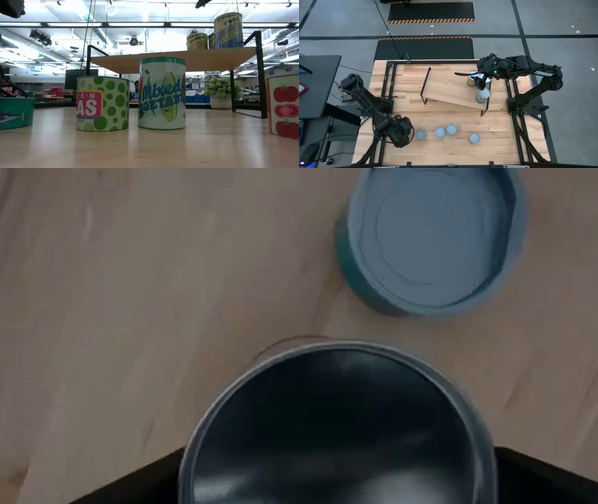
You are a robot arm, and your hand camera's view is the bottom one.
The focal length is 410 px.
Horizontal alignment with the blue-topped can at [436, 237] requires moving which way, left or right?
right
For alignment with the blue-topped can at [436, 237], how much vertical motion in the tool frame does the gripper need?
6.0 centimeters up
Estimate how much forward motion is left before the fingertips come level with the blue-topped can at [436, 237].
6.1 centimeters
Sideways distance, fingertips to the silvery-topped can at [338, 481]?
0.5 centimeters to the left
